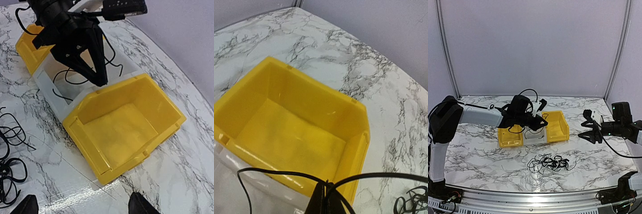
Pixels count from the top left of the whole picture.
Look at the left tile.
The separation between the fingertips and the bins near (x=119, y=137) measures 229 millimetres.
